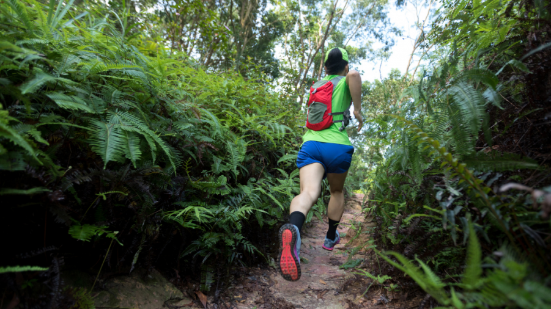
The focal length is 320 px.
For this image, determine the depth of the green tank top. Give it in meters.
2.16 m
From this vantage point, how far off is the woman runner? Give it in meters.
2.11 m
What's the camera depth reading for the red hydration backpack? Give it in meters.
2.14 m
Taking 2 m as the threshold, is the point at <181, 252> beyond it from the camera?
no
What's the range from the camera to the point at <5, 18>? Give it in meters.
1.40 m
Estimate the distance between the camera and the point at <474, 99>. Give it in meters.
1.38 m
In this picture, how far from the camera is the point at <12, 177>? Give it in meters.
1.19 m
